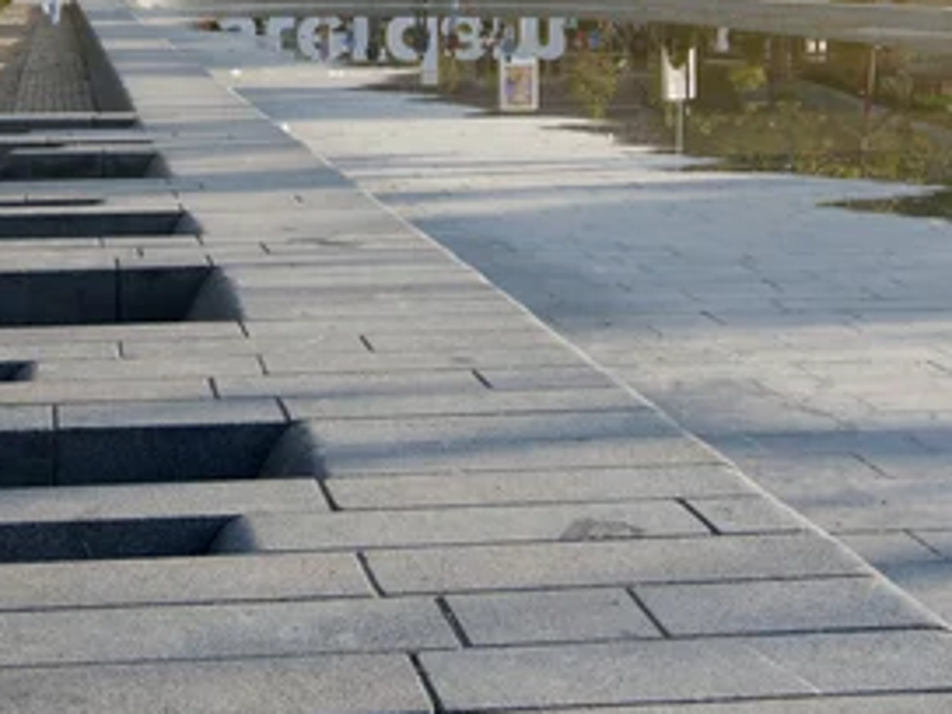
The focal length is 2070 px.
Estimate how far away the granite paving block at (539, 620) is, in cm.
283.4
